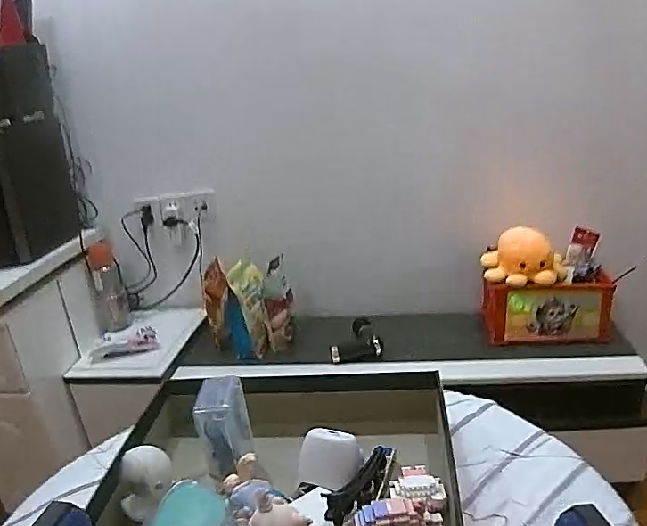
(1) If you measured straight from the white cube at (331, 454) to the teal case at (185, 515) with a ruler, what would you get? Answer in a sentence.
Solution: It's about 0.4 feet.
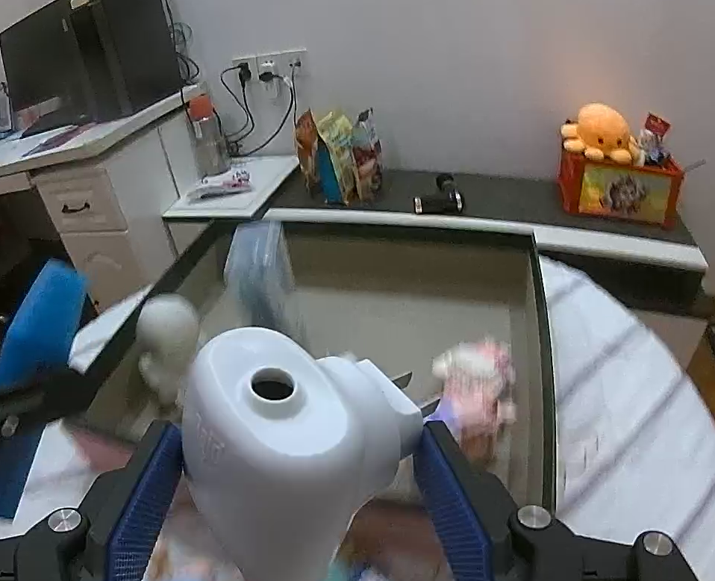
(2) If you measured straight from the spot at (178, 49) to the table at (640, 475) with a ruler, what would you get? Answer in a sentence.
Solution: It's about 5.1 feet.
